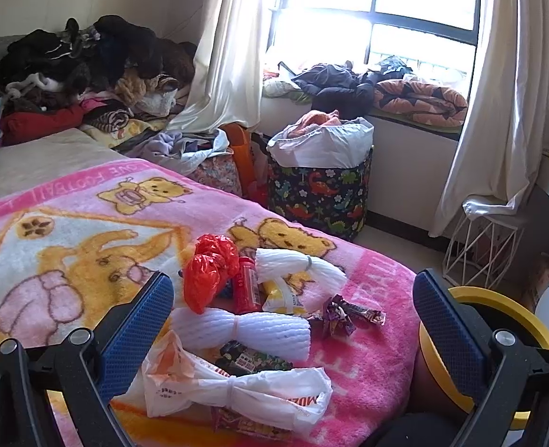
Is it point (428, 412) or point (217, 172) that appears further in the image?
point (217, 172)

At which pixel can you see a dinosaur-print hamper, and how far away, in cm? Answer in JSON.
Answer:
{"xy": [320, 189], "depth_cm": 130.5}

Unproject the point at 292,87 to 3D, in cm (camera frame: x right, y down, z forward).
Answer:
(10.6, -85.5, 171.0)

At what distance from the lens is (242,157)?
1.722 metres

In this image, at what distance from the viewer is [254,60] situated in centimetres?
162.8

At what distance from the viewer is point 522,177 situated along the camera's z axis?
0.941 meters

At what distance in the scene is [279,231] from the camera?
21.47 inches

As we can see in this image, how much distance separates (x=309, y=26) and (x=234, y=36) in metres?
0.970

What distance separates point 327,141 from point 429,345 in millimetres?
1050

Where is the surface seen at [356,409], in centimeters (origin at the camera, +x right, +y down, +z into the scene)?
(8.3, 20.0, 26.0)

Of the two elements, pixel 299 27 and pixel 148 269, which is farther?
pixel 299 27

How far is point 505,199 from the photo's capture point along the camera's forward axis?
3.496 ft

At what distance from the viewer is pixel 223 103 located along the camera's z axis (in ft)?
5.633

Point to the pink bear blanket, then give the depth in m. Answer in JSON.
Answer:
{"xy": [50, 255], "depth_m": 0.384}

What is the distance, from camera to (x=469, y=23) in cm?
143.0

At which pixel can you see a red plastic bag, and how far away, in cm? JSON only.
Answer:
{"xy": [208, 269], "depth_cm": 28.4}

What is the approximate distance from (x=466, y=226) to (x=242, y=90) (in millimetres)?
1530

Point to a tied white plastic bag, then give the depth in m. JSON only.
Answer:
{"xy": [237, 389], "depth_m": 0.218}

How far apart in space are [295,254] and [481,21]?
1669mm

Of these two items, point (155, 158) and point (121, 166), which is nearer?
point (121, 166)

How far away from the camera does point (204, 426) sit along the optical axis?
8.57 inches
